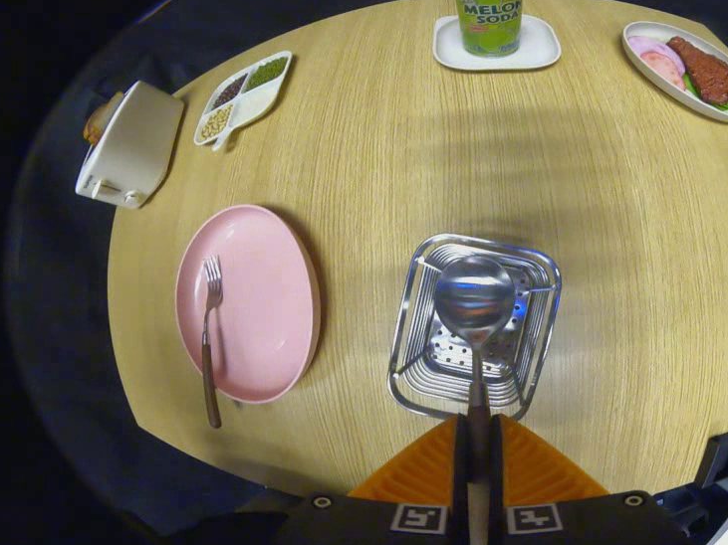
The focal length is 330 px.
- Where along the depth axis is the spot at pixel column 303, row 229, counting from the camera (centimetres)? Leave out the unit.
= 31.0
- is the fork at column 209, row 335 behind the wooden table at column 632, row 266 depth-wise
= yes
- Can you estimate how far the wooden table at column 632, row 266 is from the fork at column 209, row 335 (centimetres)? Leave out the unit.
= 42.7
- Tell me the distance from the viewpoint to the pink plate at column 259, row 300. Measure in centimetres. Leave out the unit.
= 31.7
